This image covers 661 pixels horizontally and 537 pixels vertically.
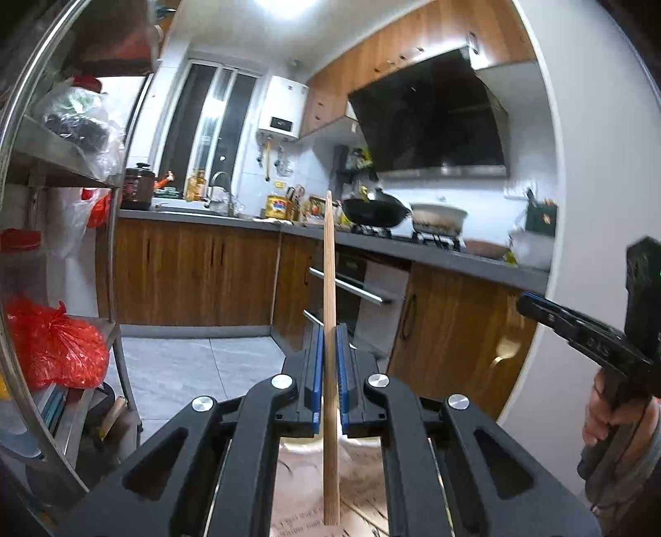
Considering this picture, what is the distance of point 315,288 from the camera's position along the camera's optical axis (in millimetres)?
1210

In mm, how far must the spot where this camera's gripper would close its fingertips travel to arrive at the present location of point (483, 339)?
555

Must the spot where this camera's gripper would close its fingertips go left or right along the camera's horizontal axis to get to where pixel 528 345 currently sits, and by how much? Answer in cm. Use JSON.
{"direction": "right", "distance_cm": 44.0}

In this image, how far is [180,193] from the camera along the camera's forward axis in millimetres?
1728

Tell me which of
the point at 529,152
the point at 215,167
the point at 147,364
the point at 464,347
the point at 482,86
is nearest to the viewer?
the point at 464,347

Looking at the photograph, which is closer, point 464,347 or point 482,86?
point 464,347

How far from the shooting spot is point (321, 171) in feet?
6.534

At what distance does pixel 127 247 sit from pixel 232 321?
82.5 cm

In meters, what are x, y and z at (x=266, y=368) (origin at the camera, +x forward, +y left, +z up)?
(1.335, 0.342, -0.551)

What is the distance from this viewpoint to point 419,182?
1.379m

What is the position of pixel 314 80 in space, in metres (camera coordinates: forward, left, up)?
(1.749, 0.111, 1.647)

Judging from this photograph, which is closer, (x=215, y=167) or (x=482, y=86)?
(x=482, y=86)

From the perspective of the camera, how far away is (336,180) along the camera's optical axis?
199.7 centimetres

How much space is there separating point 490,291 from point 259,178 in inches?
76.03

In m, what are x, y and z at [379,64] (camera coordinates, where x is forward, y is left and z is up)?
(1.077, -0.300, 1.183)

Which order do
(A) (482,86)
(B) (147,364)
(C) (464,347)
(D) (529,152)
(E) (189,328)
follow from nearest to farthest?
(C) (464,347) → (A) (482,86) → (D) (529,152) → (B) (147,364) → (E) (189,328)

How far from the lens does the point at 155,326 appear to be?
1.285 metres

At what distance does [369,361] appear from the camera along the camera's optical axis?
0.298 ft

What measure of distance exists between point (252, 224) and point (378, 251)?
0.932 m

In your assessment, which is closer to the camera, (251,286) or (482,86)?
(482,86)

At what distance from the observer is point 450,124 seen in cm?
95.5

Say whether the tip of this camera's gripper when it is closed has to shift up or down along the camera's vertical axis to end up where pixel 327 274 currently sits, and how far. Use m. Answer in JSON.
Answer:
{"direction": "up", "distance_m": 0.032}

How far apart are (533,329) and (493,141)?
852 millimetres

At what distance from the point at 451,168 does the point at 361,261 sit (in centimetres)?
71.6

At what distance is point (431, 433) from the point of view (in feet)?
0.207

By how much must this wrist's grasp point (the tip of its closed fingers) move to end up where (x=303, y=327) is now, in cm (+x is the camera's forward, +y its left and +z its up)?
(117.6, 12.7, -26.2)

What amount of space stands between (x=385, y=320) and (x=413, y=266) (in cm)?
20.8
